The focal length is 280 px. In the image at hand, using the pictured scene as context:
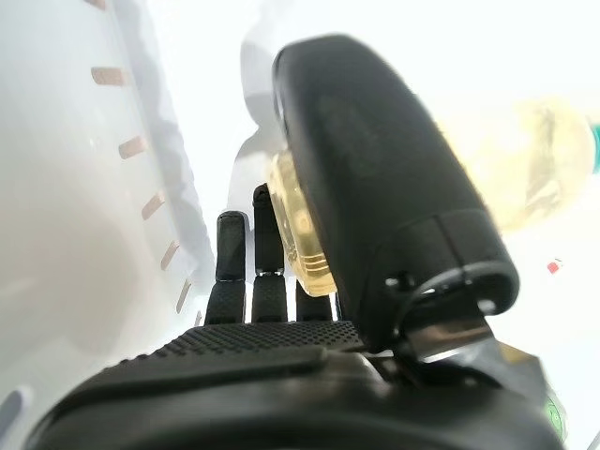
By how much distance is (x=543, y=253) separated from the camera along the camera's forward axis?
0.734 ft

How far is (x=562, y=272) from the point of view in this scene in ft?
0.762

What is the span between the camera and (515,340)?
26.8 cm

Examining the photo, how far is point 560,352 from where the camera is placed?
248mm

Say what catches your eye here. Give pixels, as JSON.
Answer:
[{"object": "bottle", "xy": [538, 174]}]

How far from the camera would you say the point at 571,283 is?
23.2 cm

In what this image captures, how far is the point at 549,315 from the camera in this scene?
249mm
